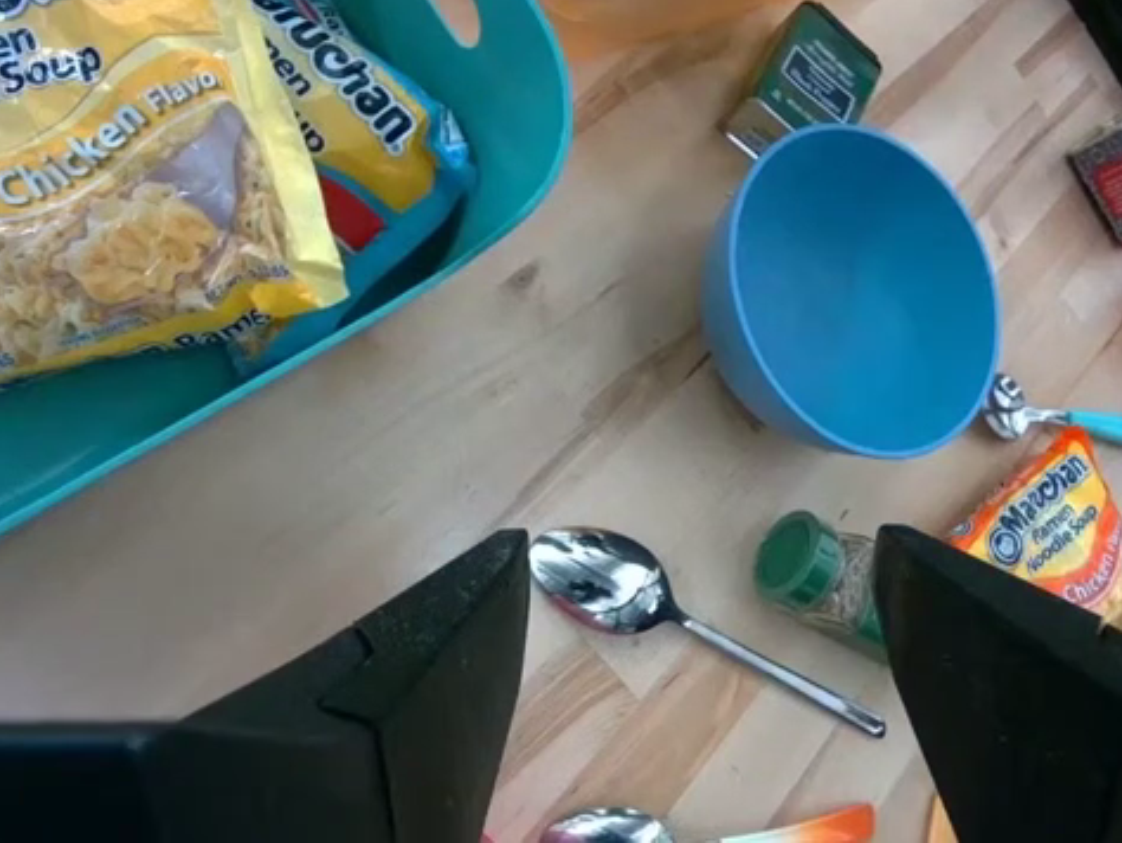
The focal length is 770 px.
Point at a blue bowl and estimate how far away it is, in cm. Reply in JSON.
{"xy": [848, 273], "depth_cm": 40.0}
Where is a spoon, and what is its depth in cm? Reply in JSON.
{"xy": [595, 569], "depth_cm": 32.6}
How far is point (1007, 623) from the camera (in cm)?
7.5
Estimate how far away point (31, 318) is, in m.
0.221
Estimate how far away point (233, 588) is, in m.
0.274
